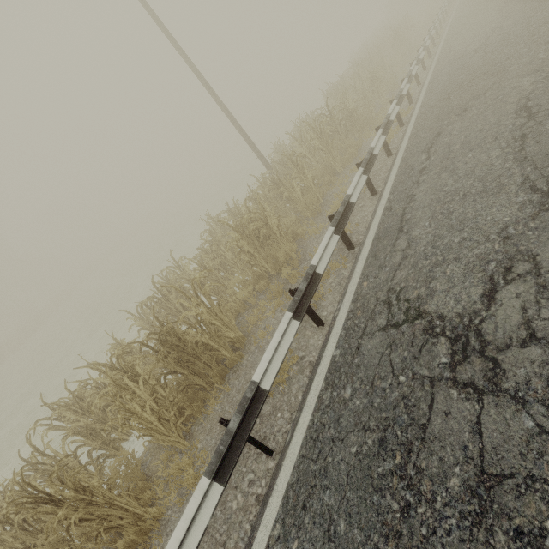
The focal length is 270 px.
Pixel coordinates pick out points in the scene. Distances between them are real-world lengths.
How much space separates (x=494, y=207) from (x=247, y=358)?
4.65m

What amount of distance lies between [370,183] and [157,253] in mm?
24367

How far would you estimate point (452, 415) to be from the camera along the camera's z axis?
246 centimetres

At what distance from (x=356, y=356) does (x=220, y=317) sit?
281 cm

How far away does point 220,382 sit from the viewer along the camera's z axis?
5078 millimetres

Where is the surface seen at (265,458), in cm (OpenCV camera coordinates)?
(-12, 236, 351)

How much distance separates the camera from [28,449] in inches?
406

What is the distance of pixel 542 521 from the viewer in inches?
69.1

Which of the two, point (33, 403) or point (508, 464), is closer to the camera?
point (508, 464)

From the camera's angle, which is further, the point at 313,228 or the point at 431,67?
the point at 431,67

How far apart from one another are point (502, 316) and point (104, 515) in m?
5.39

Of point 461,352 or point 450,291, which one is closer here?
point 461,352

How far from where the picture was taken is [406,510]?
2.21 metres

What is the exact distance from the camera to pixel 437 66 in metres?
11.2

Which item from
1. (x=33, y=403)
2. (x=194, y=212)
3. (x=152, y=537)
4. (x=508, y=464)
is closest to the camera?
(x=508, y=464)

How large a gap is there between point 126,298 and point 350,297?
64.3 feet

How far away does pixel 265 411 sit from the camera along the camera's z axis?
4086 millimetres

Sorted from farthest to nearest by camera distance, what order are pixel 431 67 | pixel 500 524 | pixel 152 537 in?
pixel 431 67, pixel 152 537, pixel 500 524

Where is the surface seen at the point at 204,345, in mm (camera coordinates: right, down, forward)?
(-1294, 1310, 5082)

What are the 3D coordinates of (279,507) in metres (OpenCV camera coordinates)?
(0.05, 2.43, 2.86)

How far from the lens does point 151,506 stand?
13.5ft

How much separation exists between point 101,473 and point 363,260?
6842 millimetres

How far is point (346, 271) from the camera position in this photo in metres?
5.25
